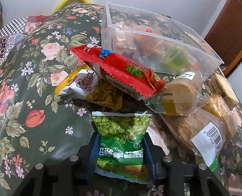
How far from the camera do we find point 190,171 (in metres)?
0.060

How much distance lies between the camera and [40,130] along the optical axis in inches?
4.34

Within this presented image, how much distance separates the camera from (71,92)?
0.409 ft

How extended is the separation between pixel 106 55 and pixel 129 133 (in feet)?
0.223

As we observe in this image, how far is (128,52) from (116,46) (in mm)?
22

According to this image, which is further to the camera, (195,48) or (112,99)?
(195,48)

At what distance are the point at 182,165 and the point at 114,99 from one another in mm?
93

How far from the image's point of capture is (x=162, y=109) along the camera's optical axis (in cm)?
10.8

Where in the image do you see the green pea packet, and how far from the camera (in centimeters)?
[121, 135], 10.3 centimeters

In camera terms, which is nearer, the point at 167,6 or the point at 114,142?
the point at 114,142

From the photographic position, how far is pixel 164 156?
0.075m

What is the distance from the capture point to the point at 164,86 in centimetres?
10.1

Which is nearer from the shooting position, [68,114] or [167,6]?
[68,114]

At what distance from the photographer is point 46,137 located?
10.8 cm

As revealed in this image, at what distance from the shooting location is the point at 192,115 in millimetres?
108

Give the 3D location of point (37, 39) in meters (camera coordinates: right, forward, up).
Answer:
(-0.163, 0.176, 0.118)

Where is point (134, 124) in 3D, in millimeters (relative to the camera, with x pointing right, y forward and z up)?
(12, 105, -24)

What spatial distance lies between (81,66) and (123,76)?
97 millimetres
